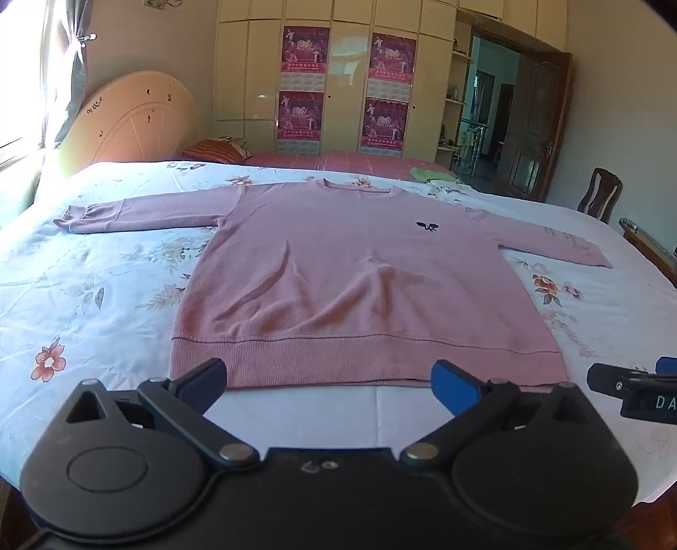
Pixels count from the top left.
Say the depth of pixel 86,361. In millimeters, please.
About 258 mm from the camera.
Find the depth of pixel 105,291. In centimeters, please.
About 35 cm from the camera.
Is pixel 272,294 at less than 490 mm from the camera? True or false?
True
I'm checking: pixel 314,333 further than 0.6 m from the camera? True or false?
False
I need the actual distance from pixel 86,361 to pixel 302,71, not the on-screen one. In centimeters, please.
Roughly 277 cm.
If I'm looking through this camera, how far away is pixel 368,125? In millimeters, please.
2546 mm from the camera.
